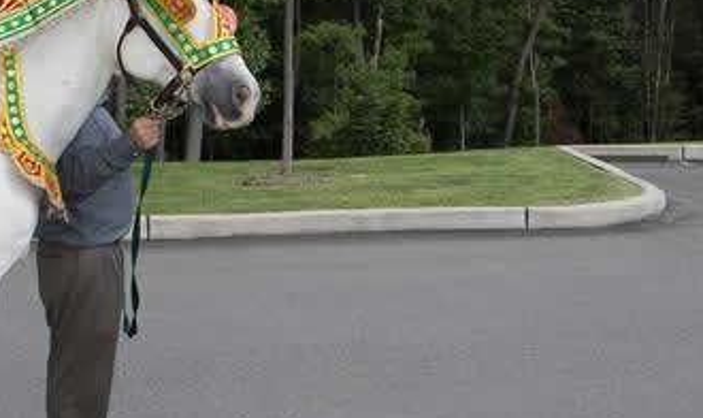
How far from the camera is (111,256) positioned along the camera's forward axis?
516 cm

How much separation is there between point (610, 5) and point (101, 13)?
5310 cm

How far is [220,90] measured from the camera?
423 centimetres

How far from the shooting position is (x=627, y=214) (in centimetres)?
1274

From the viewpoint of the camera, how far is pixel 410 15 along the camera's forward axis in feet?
150

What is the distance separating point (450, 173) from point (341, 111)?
22691mm

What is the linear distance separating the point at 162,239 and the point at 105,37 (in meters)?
7.04

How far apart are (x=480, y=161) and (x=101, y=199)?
12.7 m

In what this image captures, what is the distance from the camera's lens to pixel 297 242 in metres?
11.5

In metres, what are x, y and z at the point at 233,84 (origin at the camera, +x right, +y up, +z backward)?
(-0.38, 0.40, -4.23)

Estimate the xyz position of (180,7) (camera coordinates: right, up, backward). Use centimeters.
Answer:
(-55, 65, -427)

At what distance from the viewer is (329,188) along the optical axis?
14.5 meters

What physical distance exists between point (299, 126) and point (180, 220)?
2971cm

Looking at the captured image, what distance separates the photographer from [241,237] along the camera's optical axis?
38.1ft

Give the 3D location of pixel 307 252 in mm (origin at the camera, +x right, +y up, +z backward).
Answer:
(-360, -355, -10914)

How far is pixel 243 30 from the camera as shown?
29.3m

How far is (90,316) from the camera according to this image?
201 inches
